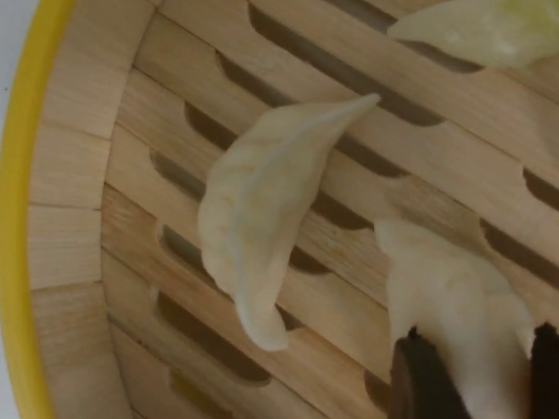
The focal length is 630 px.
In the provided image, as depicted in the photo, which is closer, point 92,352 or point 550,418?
point 550,418

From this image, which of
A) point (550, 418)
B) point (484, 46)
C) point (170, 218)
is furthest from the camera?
point (170, 218)

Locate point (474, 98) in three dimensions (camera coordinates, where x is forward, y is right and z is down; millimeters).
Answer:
(138, 41, -23)

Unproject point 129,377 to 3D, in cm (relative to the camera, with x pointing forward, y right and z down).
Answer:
(15.0, -3.6, 4.1)

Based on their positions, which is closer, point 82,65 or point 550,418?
point 550,418

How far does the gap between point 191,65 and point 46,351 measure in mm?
74

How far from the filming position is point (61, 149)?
137mm

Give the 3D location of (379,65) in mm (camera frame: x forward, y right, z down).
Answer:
(144, 22, -32)

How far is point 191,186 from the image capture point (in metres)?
0.15

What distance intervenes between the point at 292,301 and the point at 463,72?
6.2 centimetres

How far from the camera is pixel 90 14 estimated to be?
0.430 feet

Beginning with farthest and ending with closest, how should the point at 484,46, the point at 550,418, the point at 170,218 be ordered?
the point at 170,218
the point at 484,46
the point at 550,418

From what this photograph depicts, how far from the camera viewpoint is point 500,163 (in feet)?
0.45

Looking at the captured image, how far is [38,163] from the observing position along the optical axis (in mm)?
131

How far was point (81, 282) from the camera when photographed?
0.14 metres

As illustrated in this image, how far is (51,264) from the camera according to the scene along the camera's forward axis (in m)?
0.14

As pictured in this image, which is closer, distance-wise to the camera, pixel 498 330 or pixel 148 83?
pixel 498 330

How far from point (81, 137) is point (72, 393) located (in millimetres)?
57

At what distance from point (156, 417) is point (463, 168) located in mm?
91

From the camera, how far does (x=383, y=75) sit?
14.4 centimetres

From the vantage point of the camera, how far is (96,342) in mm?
145

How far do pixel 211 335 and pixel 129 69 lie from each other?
0.220 ft
